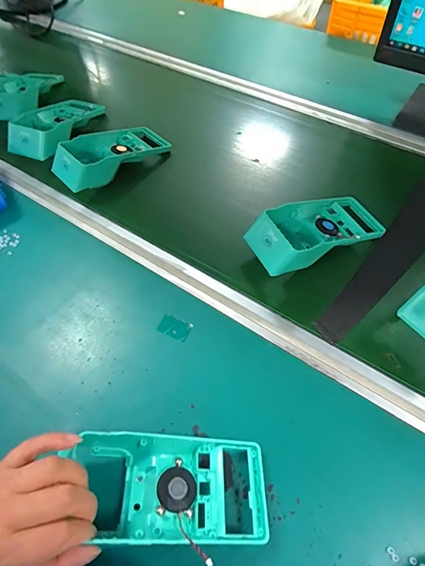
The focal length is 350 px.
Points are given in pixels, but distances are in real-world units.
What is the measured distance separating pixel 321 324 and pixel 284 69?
6.610 ft

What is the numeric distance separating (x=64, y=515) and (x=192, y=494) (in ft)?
0.351

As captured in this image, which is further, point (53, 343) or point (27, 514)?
point (53, 343)

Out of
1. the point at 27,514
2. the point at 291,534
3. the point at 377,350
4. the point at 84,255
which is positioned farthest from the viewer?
the point at 84,255

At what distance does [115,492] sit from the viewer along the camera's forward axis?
33.3 centimetres

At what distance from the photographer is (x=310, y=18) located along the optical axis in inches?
65.83

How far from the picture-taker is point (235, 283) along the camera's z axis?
0.521 meters

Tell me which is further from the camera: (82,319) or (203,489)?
(82,319)

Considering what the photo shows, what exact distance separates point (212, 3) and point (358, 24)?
3.251 feet

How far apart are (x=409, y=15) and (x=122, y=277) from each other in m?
0.605

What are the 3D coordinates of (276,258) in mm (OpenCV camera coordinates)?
(80, -30, 438)

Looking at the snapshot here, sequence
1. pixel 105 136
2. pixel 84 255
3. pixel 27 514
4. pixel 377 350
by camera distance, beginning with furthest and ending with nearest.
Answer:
pixel 105 136 → pixel 84 255 → pixel 377 350 → pixel 27 514

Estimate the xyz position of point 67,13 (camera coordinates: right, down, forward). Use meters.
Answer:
(-0.428, -0.798, 1.035)

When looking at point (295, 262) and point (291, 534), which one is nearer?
point (291, 534)

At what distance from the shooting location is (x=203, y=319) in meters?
0.427

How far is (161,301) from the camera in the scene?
44.9 cm

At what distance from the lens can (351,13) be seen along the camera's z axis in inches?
32.08

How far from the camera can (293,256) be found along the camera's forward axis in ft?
1.403

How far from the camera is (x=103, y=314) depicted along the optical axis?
0.437 meters

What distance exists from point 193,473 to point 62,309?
0.254 meters

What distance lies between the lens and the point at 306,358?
40.0cm

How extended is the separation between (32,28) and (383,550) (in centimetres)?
132.7

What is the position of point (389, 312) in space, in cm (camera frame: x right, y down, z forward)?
(21.6, 3.7, 42.7)
